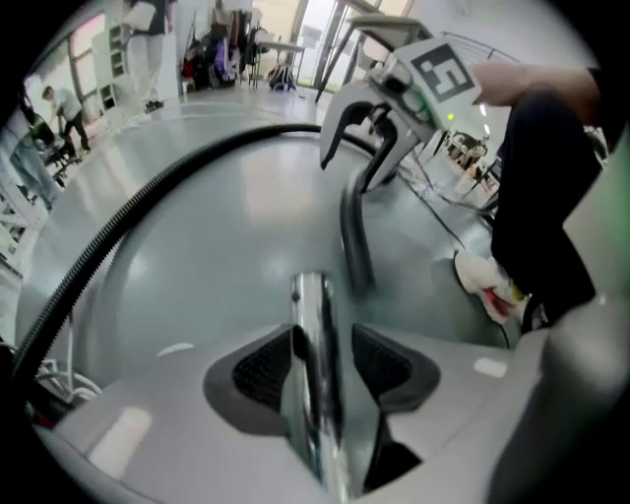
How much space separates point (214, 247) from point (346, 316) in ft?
0.64

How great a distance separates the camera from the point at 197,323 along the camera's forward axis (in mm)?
125

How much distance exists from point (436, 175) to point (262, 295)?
102.4 cm

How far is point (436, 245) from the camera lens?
30.8 cm

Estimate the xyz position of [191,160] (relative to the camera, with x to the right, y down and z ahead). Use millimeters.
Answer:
(-281, -201, 238)

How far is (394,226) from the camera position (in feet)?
0.96

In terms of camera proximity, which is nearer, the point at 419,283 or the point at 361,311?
the point at 361,311

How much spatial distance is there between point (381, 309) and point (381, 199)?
261mm

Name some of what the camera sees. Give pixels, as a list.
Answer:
- chrome wand [313,395]

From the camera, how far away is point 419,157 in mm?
768

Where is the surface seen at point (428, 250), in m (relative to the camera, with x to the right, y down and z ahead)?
(0.247, -0.003, 0.289)

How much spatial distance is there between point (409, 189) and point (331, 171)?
0.27 m

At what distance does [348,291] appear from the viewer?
193mm

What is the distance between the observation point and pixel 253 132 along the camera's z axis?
1.118ft

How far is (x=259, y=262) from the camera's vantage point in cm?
18.3

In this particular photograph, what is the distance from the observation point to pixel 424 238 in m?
0.31

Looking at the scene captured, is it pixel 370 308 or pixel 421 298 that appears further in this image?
pixel 421 298

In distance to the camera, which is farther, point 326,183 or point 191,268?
point 326,183
